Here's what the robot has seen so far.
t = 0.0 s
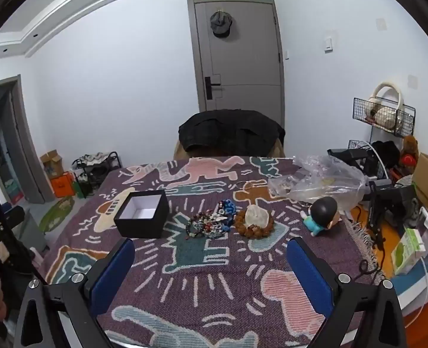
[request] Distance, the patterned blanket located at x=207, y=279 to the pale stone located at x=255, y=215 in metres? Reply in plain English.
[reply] Straight-line distance, the patterned blanket located at x=207, y=279 to the pale stone located at x=255, y=215: 0.17 metres.
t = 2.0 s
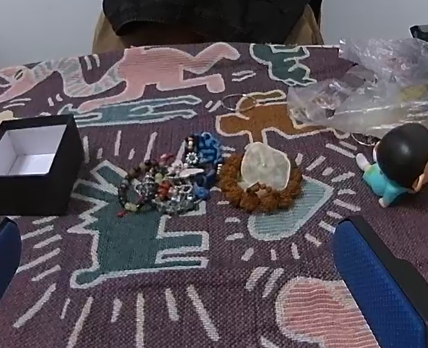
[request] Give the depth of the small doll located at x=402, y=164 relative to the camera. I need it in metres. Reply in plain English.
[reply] Judging by eye, the small doll located at x=402, y=164 is 0.33 metres from the camera.
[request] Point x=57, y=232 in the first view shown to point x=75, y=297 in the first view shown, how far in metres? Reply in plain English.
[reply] Point x=75, y=297 in the first view shown lies at a distance from point x=57, y=232 in the first view shown of about 2.21 metres.
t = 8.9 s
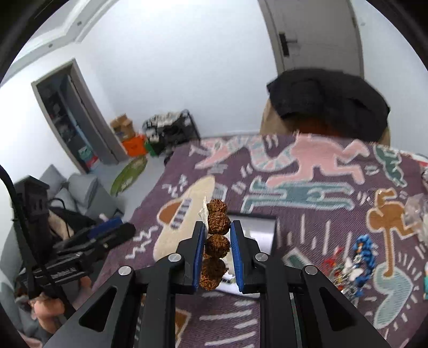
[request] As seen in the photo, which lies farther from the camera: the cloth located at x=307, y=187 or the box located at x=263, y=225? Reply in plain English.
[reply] Out of the cloth located at x=307, y=187 and the box located at x=263, y=225, the one further from the camera is the cloth.
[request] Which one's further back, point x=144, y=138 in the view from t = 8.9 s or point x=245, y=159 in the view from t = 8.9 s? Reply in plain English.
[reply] Between point x=144, y=138 in the view from t = 8.9 s and point x=245, y=159 in the view from t = 8.9 s, the one lying at greater depth is point x=144, y=138 in the view from t = 8.9 s.
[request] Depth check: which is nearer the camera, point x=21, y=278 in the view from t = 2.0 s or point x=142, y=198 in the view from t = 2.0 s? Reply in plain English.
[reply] Of point x=21, y=278 in the view from t = 2.0 s and point x=142, y=198 in the view from t = 2.0 s, nearest the camera position is point x=21, y=278 in the view from t = 2.0 s.
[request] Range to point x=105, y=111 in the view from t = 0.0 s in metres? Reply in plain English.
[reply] The camera sees point x=105, y=111 in the view from t = 0.0 s at a depth of 1.72 metres.
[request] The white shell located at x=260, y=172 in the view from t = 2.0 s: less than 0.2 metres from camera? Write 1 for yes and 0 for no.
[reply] 0
